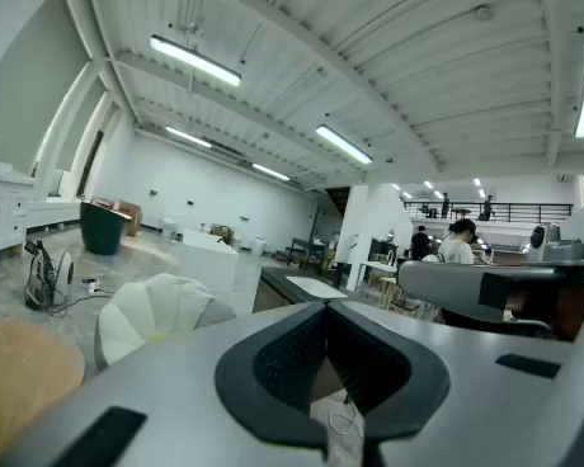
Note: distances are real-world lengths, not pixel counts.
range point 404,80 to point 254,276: 13.3 feet
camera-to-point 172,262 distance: 10.7 feet
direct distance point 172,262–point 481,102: 16.7 feet
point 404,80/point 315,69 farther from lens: point 315,69
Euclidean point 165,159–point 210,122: 5.7 feet
